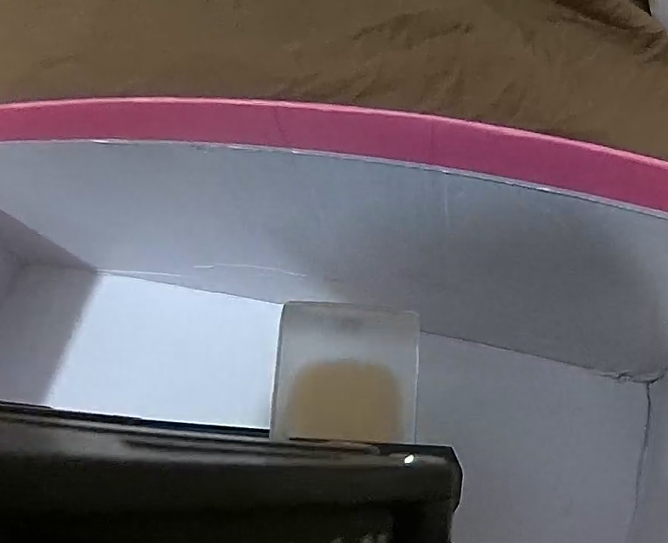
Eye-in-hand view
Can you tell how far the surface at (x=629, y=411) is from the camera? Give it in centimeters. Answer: Maybe 19.4 centimeters.
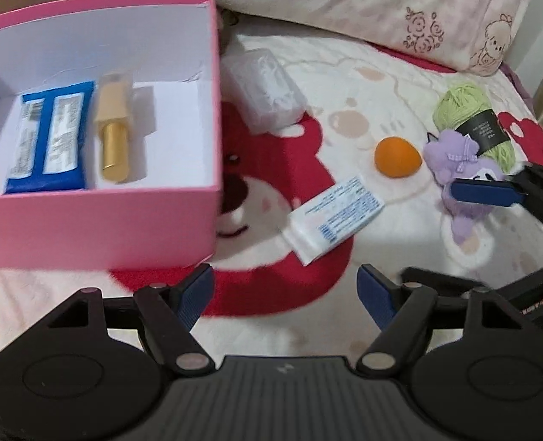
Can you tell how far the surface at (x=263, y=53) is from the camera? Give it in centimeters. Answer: Maybe 29.7 centimeters.
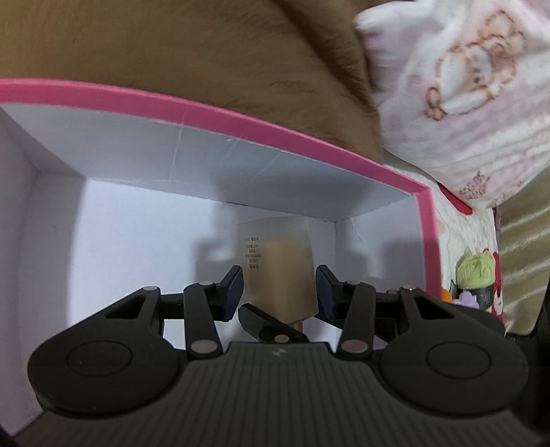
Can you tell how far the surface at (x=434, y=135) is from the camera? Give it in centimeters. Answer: Maybe 20.8 centimeters.
